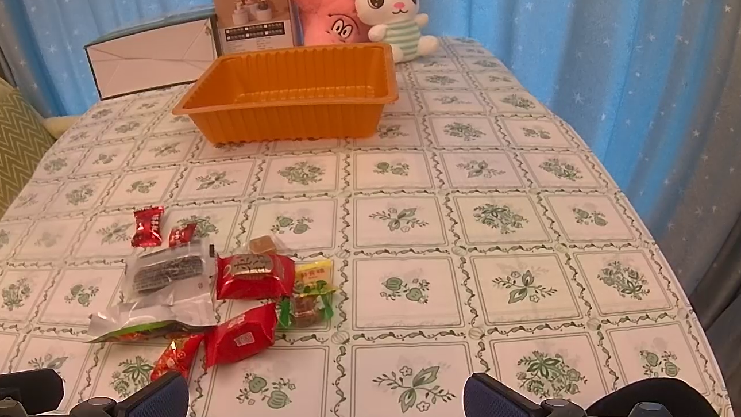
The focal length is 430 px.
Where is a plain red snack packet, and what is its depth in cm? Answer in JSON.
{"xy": [248, 333], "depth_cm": 29.6}
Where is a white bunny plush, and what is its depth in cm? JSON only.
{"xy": [385, 3], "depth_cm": 62.0}
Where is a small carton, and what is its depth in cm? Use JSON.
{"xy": [255, 11], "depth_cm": 65.5}
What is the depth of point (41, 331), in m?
0.344
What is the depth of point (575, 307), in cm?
30.8
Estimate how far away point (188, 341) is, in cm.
30.3
